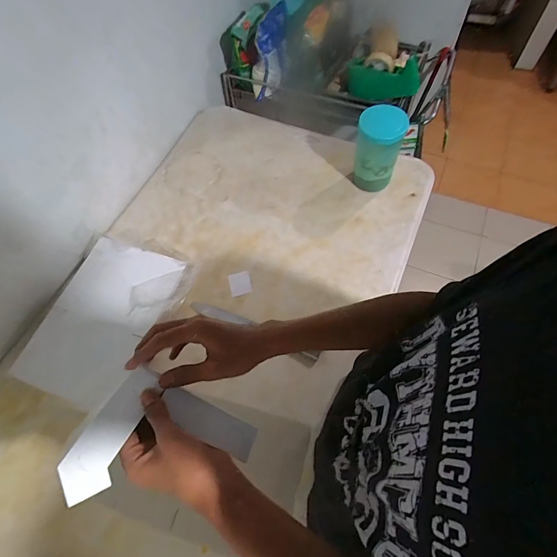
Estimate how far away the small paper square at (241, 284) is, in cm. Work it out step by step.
Endpoints: (237, 272), (243, 295)
Actual span ≈ 5.6 cm
Apparent span = √((243 − 237)² + (295 − 272)²) = 24 px
Focal length ≈ 360 px
Distance from the camera = focal length × actual span ÷ apparent span = 360 × 5.6 ÷ 24 = 84.0 cm
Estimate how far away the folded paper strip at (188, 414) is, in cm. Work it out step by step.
Endpoints: (60, 479), (256, 429)
Actual span ≈ 21.6 cm
Apparent span = √((256 − 60)² + (479 − 429)²) = 202 px
Distance from the camera = focal length × actual span ÷ apparent span = 360 × 21.6 ÷ 202 = 38.5 cm
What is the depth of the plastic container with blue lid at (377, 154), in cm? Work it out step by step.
Endpoints: (392, 105), (362, 190)
Actual span ≈ 22.4 cm
Apparent span = √((392 − 362)² + (190 − 105)²) = 90 px
Distance from the camera = focal length × actual span ÷ apparent span = 360 × 22.4 ÷ 90 = 89.6 cm
